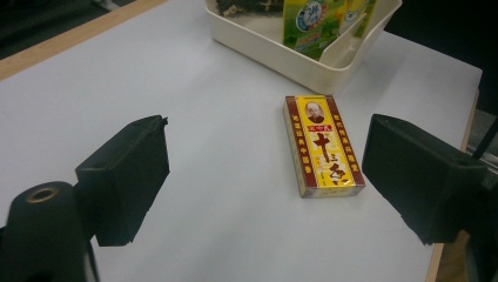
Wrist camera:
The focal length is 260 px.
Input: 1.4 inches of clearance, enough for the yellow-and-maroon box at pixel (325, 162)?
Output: No
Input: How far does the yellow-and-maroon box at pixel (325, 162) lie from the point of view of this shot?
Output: 9.9 inches from the camera.
